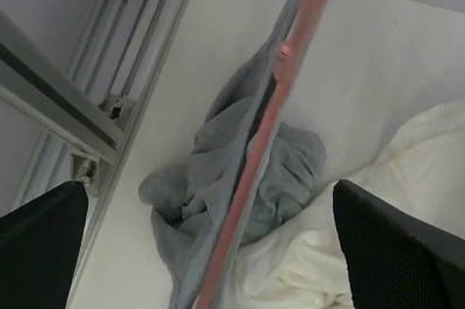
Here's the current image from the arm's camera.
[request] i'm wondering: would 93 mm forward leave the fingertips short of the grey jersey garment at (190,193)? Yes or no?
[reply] Yes
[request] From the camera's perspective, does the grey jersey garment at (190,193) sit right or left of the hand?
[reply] Left
